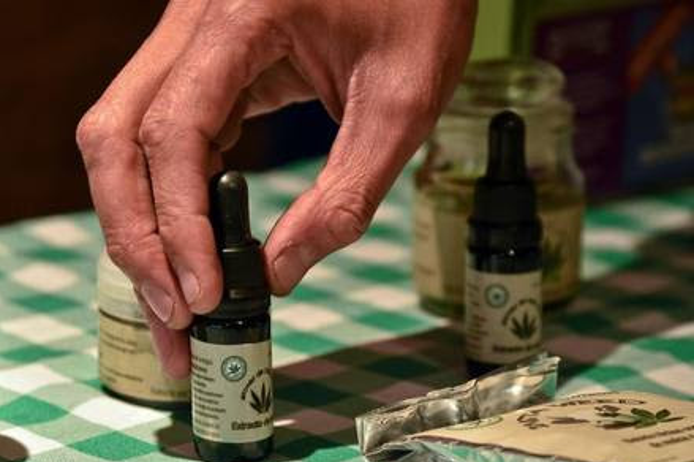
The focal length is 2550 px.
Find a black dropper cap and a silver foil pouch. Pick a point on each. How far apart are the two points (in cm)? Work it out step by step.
Black dropper cap: pixel (236, 249), depth: about 75.2 cm
Silver foil pouch: pixel (460, 402), depth: about 76.9 cm
Gap across the image: about 8.2 cm
Depth gap = 76.9 - 75.2 = 1.7 cm
Straight-line distance = sqrt(gap across the image^2 + depth gap^2) = sqrt(8.2^2 + 1.7^2) = 8.4 cm
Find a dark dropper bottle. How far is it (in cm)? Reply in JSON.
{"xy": [234, 342], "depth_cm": 74.9}
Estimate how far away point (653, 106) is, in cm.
107.5
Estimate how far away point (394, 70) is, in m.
0.79
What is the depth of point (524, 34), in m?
1.01
